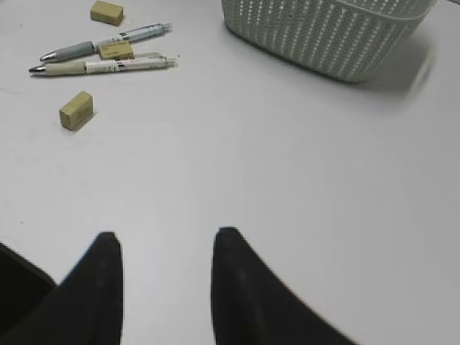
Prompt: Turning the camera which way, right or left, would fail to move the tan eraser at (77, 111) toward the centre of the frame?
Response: Right

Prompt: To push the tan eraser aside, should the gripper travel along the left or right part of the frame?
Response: Left

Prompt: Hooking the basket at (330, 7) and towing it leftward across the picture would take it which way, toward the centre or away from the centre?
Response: Toward the centre

